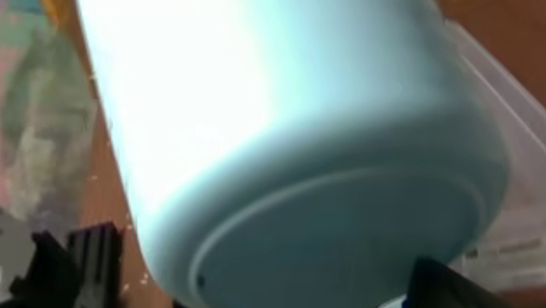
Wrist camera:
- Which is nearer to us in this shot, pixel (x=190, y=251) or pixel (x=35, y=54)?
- The nearer one is pixel (x=190, y=251).
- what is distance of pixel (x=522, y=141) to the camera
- Maybe 59.5 centimetres.
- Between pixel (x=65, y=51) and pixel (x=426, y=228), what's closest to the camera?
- Going with pixel (x=426, y=228).
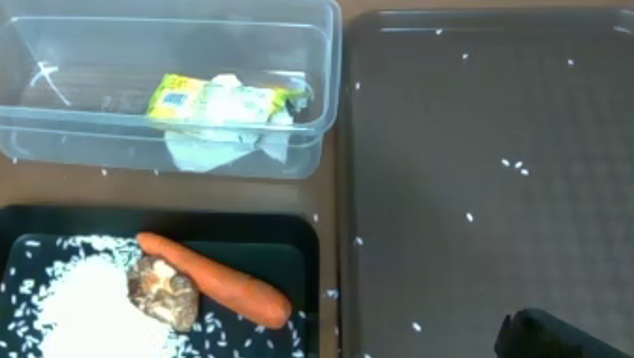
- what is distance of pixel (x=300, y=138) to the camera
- Maybe 46.7 centimetres.
